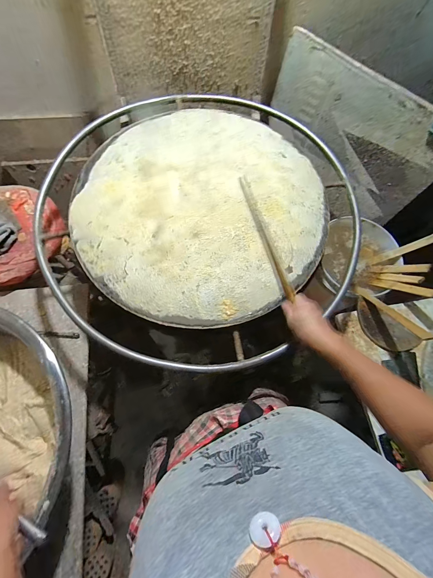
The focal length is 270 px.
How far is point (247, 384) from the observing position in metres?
1.28

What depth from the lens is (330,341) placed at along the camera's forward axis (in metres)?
0.47

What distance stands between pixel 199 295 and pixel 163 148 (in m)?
0.43

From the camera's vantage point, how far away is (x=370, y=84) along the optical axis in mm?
751

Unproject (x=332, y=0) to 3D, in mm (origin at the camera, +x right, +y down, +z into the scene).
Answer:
(330, -818, 753)

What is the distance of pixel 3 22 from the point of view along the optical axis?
0.72 meters

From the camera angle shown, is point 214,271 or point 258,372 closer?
point 214,271

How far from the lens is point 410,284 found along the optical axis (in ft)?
2.51

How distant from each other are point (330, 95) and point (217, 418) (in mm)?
984

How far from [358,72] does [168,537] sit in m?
1.07

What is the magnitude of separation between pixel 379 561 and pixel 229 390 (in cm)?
116.8

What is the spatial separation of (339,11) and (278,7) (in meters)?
0.19

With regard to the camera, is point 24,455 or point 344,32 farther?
point 344,32

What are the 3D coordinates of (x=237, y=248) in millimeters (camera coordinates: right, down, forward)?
(51, -96, 632)

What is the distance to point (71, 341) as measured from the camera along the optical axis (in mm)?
746

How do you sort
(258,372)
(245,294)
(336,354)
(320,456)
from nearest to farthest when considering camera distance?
(320,456) < (336,354) < (245,294) < (258,372)

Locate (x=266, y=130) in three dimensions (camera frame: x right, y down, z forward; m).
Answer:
(0.142, -0.452, 0.759)

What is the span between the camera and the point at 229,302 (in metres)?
0.59

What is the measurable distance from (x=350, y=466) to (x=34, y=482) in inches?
26.58

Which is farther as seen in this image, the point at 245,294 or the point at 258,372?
the point at 258,372

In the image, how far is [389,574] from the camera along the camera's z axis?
0.548 ft

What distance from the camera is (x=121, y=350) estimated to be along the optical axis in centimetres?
57.8

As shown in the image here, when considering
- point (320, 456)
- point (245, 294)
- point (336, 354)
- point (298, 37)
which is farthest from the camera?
point (298, 37)
